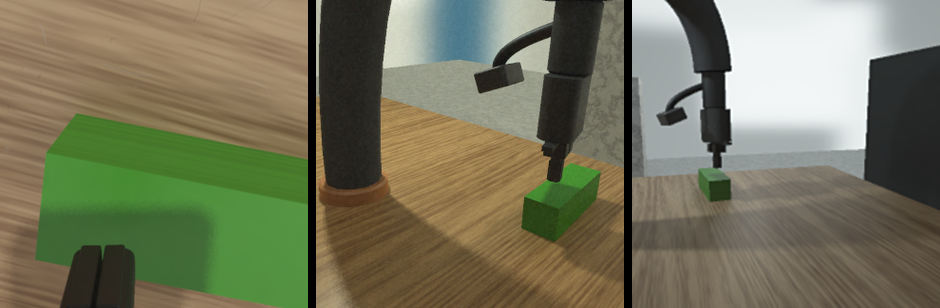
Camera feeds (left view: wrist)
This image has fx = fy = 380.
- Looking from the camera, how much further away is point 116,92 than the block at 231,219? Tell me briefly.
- It's 2.7 cm farther away.
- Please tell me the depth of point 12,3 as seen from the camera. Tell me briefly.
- Maybe 14.1 cm.
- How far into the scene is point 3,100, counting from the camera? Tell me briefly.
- Point 3,100 sits about 15.7 cm away.
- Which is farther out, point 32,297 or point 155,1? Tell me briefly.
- That would be point 32,297.
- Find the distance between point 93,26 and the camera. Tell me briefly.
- About 14.4 cm.
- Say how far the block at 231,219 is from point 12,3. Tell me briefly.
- Roughly 11.3 cm.
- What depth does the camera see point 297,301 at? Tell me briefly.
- It's about 13.9 cm away.
